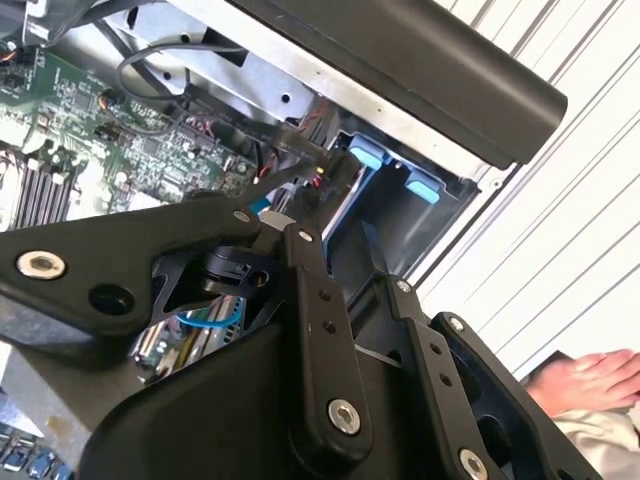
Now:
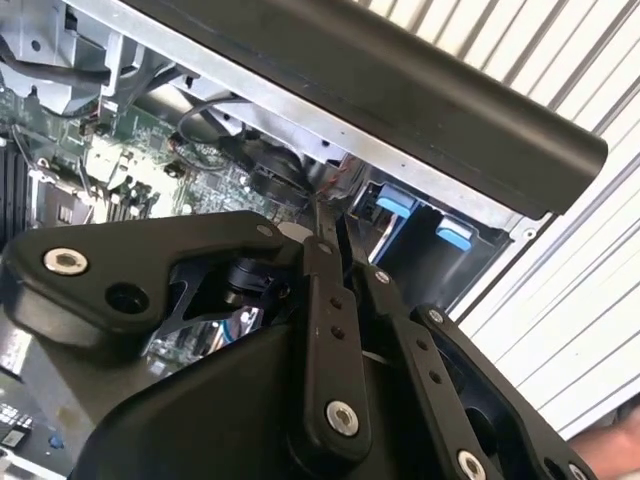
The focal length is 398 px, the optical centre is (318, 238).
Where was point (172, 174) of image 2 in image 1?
[104, 137]
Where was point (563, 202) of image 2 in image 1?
[528, 152]
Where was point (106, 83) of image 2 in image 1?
[34, 0]
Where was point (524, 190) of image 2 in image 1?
[494, 139]
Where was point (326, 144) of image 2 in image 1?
[286, 100]
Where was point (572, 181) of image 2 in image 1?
[536, 131]
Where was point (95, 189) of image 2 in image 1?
[5, 154]
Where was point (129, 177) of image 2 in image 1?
[49, 141]
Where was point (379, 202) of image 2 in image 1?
[351, 152]
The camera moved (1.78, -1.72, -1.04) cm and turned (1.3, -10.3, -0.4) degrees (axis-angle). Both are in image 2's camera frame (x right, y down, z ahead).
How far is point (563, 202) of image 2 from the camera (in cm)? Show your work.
In image 1: (528, 152)
Lens distortion: small
Without the rotation = (528, 152) rotated by (-1.3, 10.3, 0.4) degrees = (630, 153)
Disparity in x = 630 - 563 = 67 px
Pixels from centre = 630 - 318 = 312 px
Depth = (focal length × move right - pixels from centre × move ahead) / disparity = (398 × 1.78 - 312 × (-1.04)) / 67 = (708.44 - (-324.48)) / 67 = 1032.92 / 67 = 15.4 cm
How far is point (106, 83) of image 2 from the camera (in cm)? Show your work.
In image 1: (34, 0)
Lens distortion: small
Without the rotation = (34, 0) rotated by (-1.3, 10.3, 0.4) degrees = (135, 33)
Disparity in y = 33 - 83 = -50 px
Pixels from centre = 33 - 238 = -205 px
Depth = (focal length × move down - pixels from centre × move ahead) / disparity = (398 × (-1.72) - (-205) × (-1.04)) / (-50) = (-684.56 - 213.2) / (-50) = -897.76 / (-50) = 18.0 cm
